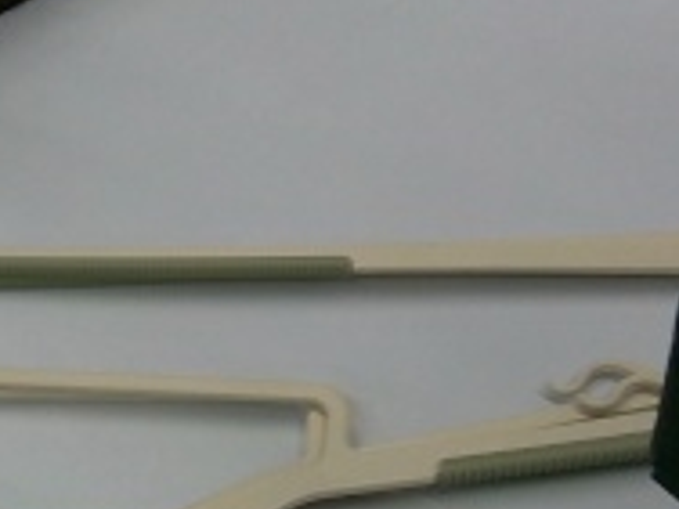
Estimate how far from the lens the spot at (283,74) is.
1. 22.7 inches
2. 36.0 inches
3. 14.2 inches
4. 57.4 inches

3. 14.2 inches

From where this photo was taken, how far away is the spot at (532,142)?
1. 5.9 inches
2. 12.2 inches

2. 12.2 inches

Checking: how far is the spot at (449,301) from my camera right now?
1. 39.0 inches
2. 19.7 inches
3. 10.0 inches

3. 10.0 inches

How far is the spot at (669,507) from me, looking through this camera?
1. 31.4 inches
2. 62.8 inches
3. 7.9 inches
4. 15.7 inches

3. 7.9 inches

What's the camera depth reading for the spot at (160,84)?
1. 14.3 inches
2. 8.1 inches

1. 14.3 inches

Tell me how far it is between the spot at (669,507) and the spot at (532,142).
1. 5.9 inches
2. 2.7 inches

1. 5.9 inches

